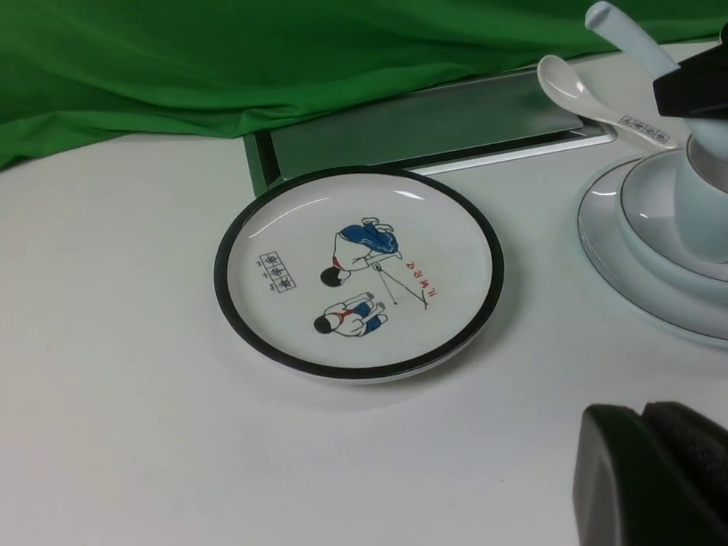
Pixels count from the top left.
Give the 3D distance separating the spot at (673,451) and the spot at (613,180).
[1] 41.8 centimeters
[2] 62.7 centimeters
1
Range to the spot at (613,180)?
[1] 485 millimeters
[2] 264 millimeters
1
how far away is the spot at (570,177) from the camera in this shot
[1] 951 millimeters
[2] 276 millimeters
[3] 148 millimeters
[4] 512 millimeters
4
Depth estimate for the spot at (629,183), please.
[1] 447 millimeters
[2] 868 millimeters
1
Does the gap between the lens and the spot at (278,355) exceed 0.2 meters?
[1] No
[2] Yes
2
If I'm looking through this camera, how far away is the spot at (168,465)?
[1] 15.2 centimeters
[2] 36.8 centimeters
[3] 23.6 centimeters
2
